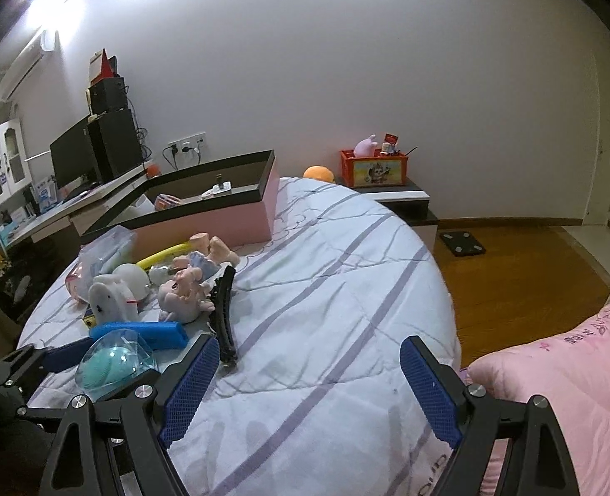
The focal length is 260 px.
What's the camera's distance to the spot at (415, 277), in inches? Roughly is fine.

approx. 8 in

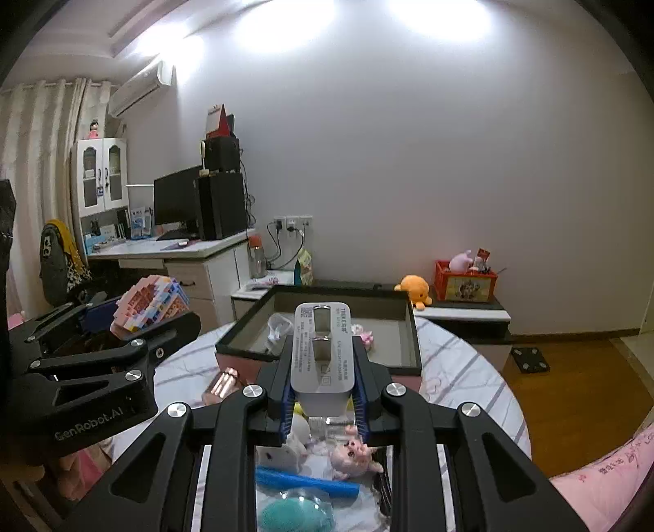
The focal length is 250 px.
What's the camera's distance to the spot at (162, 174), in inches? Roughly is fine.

approx. 63 in

